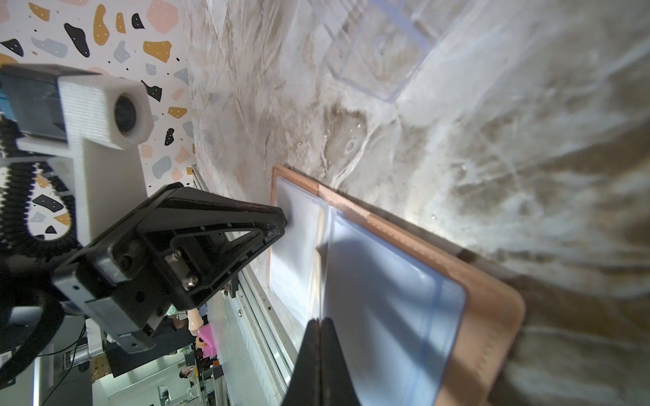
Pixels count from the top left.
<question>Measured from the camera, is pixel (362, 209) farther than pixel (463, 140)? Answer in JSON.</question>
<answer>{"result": true}</answer>
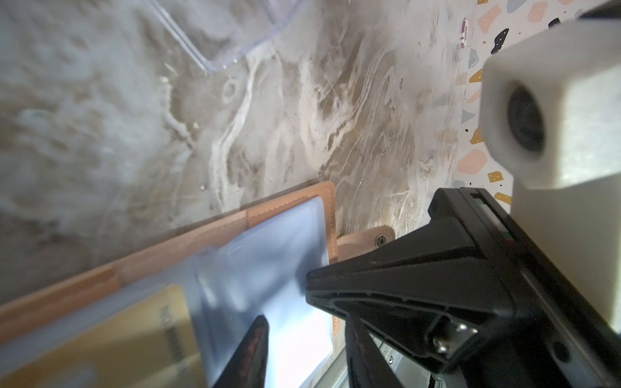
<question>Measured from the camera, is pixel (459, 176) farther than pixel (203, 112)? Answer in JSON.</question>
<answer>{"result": true}</answer>
